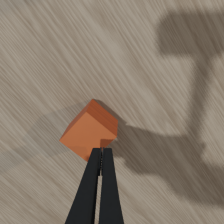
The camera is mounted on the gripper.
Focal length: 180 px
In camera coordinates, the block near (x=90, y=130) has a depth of 16.8 cm.
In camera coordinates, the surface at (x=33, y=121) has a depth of 21.1 cm.
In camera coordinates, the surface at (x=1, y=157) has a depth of 23.4 cm.
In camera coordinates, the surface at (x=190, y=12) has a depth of 16.0 cm.
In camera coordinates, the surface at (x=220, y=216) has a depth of 25.2 cm.
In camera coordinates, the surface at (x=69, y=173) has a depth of 23.8 cm.
